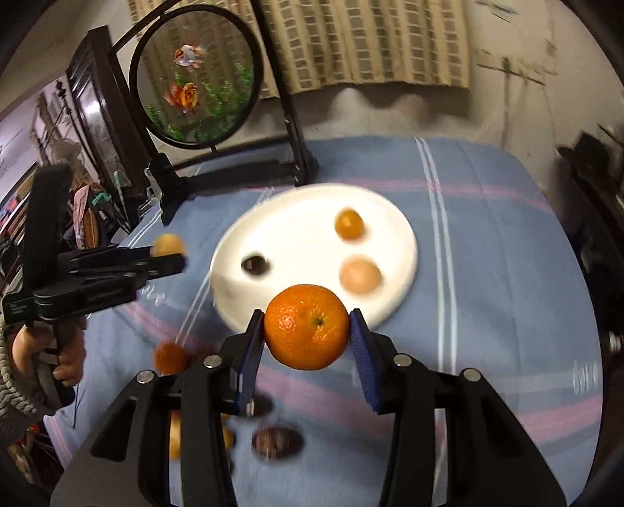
Point 451,232 — depth, in centimeters? 26.6 cm
Give the 3D distance separating point 451,232 and point 438,384. I need it in centimeters. 25.7 cm
How much distance separates the camera from point 415,110, in centimeters? 77.0 cm
